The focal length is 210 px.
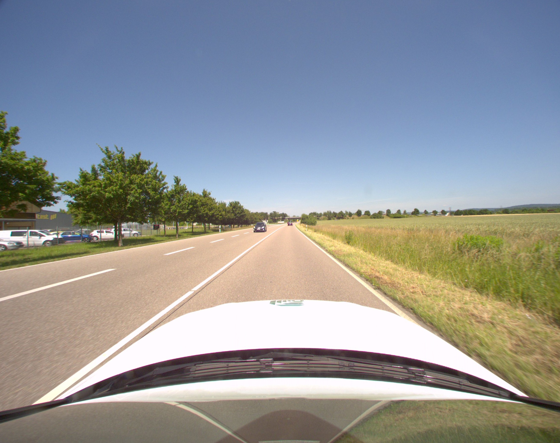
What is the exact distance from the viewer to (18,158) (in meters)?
9.92

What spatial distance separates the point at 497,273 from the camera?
4714 mm

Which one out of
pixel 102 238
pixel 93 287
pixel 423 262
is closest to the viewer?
pixel 93 287

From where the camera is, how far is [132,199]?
17.2 metres

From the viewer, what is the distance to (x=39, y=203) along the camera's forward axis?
38.2 feet

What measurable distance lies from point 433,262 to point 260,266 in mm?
5477

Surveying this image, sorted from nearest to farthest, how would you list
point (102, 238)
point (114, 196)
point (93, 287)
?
point (93, 287) < point (114, 196) < point (102, 238)

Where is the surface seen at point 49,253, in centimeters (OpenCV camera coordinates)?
(-1795, 251, 1602)

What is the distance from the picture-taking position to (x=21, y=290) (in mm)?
4941

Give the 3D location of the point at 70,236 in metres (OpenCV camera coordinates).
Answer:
(-27.07, 2.09, 26.65)

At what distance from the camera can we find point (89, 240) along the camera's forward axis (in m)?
27.5

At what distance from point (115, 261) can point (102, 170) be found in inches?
503

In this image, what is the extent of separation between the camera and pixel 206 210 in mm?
37070

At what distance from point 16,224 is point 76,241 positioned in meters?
16.0

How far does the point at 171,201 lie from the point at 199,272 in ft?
83.6

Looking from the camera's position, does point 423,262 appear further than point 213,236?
No

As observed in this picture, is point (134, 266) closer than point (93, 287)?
No

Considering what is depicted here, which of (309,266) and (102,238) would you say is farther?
(102,238)

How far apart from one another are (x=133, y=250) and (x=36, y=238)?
21.2 meters

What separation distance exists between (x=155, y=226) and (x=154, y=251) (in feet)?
106

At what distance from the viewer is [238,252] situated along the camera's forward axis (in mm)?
10378

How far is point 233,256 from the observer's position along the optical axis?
30.6 feet

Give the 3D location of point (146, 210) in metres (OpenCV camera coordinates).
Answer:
(-12.69, -0.86, 19.36)
